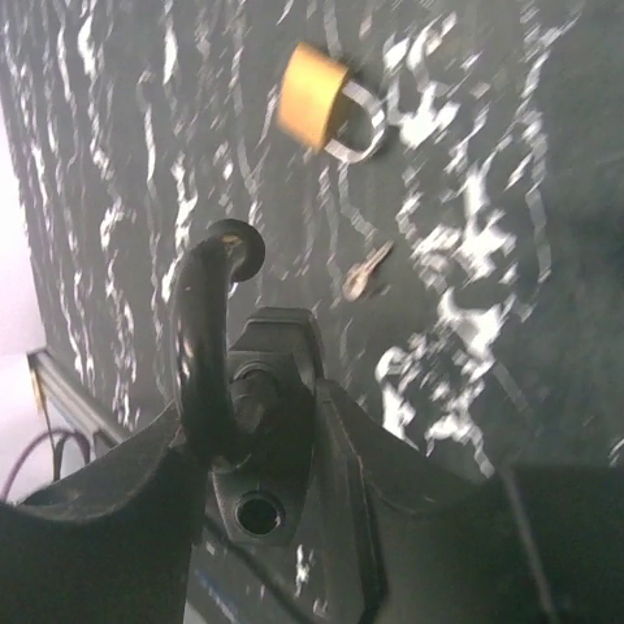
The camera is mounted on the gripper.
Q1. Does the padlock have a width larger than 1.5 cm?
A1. Yes

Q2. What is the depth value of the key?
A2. About 27.0 cm

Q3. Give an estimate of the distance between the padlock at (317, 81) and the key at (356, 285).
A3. About 9.3 cm

